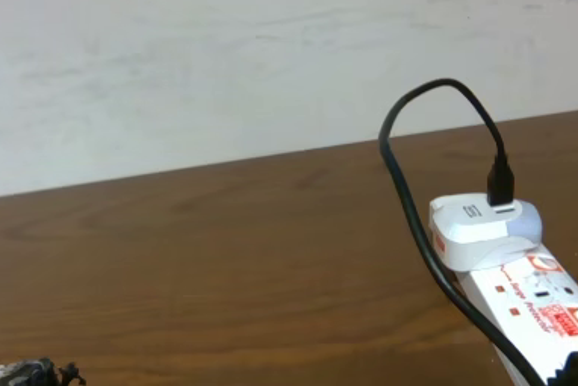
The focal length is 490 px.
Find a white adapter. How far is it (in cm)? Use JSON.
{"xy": [483, 235], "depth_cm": 32.5}
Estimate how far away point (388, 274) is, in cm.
37.5
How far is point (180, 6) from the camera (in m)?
0.519
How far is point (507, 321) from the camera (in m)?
0.291
